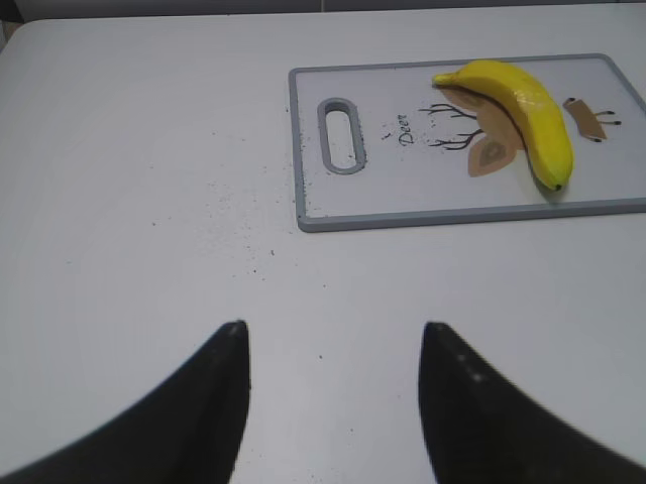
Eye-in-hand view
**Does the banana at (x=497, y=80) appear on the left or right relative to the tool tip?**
Right.

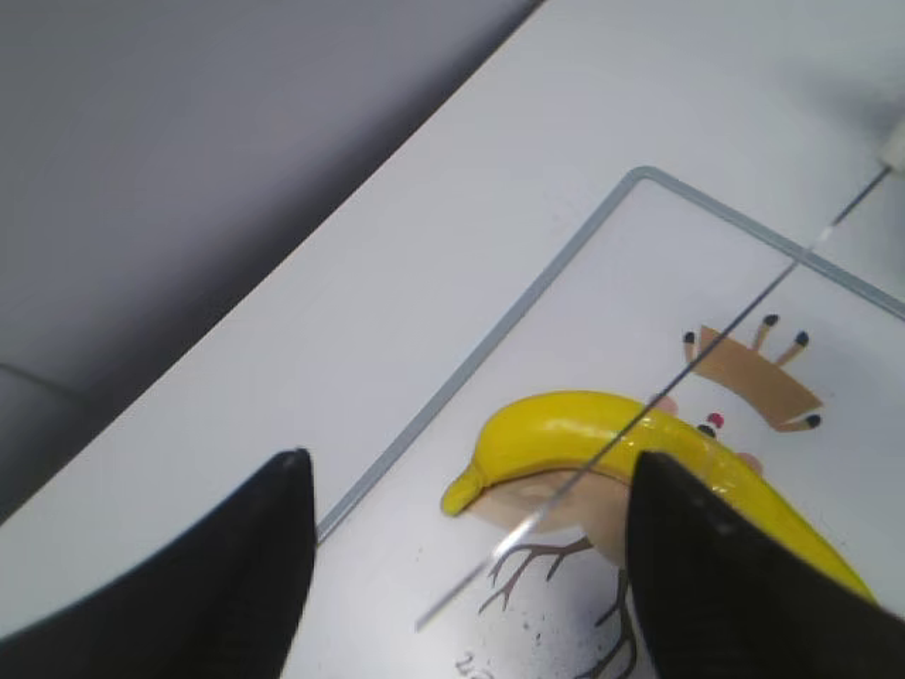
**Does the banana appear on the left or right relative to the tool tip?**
Right.

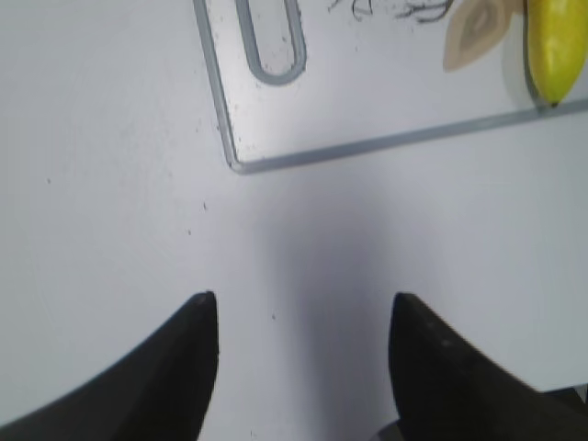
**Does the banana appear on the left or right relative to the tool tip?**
Right.

